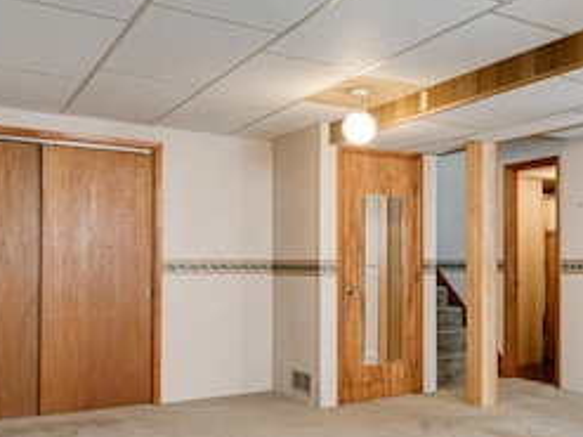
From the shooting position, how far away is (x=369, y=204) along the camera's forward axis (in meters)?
6.25

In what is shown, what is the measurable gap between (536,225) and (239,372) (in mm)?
3785

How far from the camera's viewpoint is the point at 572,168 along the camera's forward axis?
20.0 ft

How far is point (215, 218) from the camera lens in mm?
6607

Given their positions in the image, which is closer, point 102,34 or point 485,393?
point 102,34

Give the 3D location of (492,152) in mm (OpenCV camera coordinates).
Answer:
(1705, -562, 5699)

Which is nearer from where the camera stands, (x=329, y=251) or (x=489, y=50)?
(x=489, y=50)

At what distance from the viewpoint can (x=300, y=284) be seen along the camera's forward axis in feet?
20.4

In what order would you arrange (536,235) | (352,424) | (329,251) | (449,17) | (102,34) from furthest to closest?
(536,235) → (329,251) → (352,424) → (102,34) → (449,17)

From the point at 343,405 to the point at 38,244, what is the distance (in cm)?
271

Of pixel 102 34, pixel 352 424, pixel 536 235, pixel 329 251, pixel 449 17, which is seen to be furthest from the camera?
pixel 536 235

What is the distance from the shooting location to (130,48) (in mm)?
4195

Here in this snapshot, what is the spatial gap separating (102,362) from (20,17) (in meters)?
3.17

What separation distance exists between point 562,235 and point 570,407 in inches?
65.8

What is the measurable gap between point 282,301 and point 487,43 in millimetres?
3553

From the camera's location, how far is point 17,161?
6.05 m

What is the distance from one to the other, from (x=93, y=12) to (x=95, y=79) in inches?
50.0

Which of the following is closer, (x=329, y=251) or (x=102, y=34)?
(x=102, y=34)

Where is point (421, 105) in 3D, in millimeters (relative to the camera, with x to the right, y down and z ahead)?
(928, -789, 4851)

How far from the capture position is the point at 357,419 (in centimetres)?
523

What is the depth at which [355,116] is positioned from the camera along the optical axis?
16.0 feet

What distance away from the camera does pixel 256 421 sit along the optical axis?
210 inches

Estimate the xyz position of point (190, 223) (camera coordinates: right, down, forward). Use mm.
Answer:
(-825, 66, 6501)
